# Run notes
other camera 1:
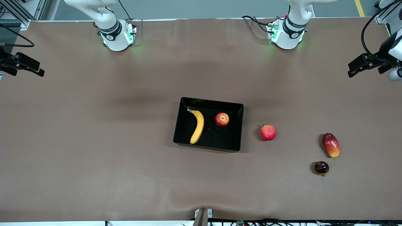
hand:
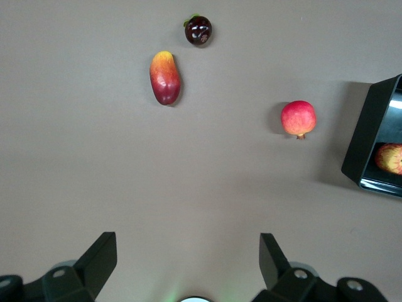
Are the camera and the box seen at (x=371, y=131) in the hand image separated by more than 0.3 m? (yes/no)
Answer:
yes
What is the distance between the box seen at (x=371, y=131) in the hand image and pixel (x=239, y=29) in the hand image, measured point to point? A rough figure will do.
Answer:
~0.37 m
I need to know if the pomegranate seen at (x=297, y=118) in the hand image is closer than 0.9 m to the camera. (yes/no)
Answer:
yes
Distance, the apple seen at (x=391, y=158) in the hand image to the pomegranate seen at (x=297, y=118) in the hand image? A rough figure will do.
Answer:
~0.23 m
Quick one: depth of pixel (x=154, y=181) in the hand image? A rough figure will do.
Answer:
~0.66 m
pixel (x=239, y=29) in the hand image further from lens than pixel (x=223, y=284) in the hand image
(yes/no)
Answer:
no
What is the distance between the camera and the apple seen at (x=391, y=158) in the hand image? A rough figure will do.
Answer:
~0.53 m
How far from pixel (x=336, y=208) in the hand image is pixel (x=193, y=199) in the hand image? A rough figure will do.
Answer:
~0.37 m
